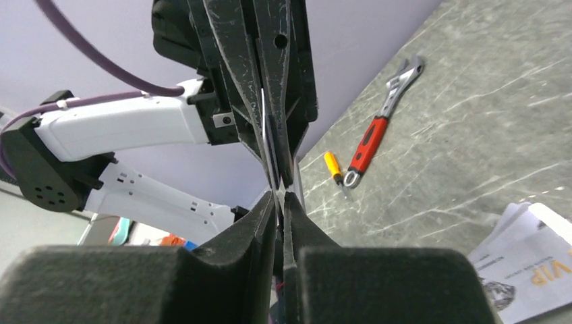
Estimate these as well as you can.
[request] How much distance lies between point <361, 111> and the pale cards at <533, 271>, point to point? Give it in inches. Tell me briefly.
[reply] The 3D distance between point <361, 111> and the pale cards at <533, 271> comes to 15.9 inches.
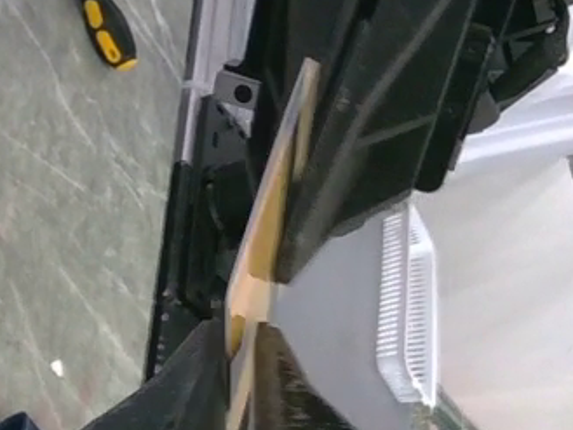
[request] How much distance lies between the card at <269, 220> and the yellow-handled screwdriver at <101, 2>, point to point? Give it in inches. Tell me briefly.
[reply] The 3D distance between the card at <269, 220> and the yellow-handled screwdriver at <101, 2> comes to 15.9 inches.
